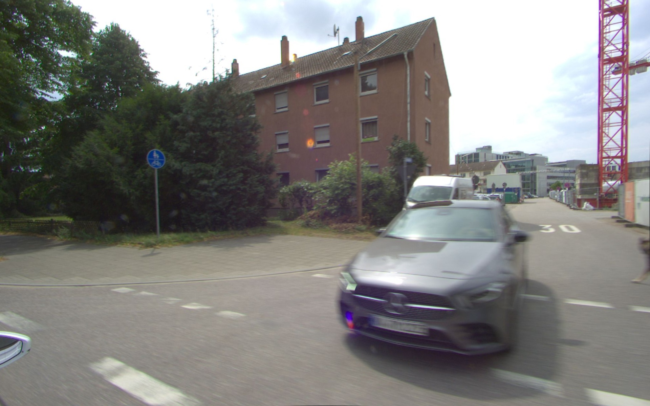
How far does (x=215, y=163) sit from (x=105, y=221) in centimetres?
591

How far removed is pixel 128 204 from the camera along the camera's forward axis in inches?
587

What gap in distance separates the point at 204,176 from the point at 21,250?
20.6ft

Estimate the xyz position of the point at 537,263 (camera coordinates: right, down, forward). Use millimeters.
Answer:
(4853, 1181, 7603)

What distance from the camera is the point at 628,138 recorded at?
31085 millimetres

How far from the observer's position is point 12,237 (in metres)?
14.9

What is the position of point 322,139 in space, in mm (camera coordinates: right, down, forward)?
(-228, -4480, 22335)

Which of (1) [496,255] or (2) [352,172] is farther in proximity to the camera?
(2) [352,172]

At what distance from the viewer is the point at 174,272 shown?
747 centimetres

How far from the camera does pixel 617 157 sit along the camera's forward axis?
31698mm

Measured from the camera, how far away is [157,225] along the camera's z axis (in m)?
14.5

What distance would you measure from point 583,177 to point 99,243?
3925cm

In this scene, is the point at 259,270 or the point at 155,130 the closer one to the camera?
the point at 259,270

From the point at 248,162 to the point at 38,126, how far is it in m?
11.0

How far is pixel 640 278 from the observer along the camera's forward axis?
585cm

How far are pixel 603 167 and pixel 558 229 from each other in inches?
948

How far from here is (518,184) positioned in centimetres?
6764

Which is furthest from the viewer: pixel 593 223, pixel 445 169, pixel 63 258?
pixel 445 169

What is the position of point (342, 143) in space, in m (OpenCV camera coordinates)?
(1.09, -4.06, 21.33)

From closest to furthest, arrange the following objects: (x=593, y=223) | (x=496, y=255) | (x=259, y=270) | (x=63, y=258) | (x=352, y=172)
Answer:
1. (x=496, y=255)
2. (x=259, y=270)
3. (x=63, y=258)
4. (x=352, y=172)
5. (x=593, y=223)

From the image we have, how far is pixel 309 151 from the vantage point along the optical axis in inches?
894

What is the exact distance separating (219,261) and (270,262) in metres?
1.32

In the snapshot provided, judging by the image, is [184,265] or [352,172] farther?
[352,172]
